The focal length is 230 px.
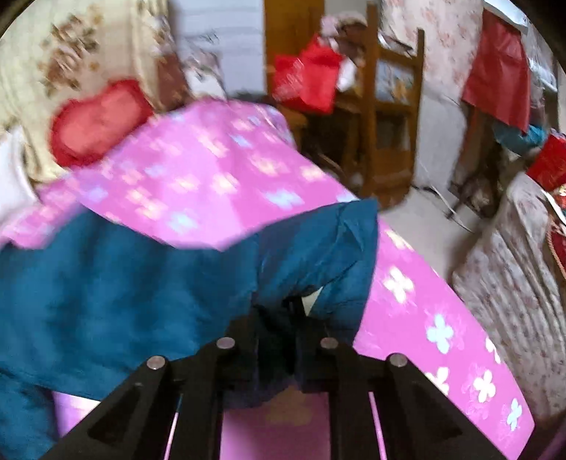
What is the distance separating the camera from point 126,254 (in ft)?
0.55

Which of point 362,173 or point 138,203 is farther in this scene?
point 362,173

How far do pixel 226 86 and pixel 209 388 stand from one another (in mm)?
1053

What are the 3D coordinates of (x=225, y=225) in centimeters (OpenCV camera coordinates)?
(-7.1, -0.6, 27.3)

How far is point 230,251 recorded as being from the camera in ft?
0.66

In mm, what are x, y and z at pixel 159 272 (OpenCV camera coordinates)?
(-109, 36, 176)

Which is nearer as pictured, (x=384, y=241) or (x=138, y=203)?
(x=384, y=241)

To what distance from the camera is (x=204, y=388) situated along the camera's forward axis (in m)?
0.05

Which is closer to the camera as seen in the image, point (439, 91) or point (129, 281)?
point (129, 281)

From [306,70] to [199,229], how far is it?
0.79 m

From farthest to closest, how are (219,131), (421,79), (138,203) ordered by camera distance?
(421,79), (219,131), (138,203)

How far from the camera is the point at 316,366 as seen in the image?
0.211 ft

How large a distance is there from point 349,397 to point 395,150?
1083 millimetres

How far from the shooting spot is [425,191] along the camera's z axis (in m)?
1.23

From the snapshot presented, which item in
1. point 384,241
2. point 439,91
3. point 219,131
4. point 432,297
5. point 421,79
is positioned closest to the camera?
point 432,297

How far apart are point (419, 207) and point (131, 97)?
1512 millimetres

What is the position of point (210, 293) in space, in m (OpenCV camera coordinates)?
(-0.058, 0.050, 0.168)

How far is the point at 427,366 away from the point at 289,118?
83.1 centimetres

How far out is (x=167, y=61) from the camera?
1.736ft

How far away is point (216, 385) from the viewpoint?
5.3cm

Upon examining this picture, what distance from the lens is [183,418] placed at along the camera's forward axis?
3.8cm

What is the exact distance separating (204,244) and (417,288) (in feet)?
0.81

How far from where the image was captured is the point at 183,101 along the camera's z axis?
664 millimetres
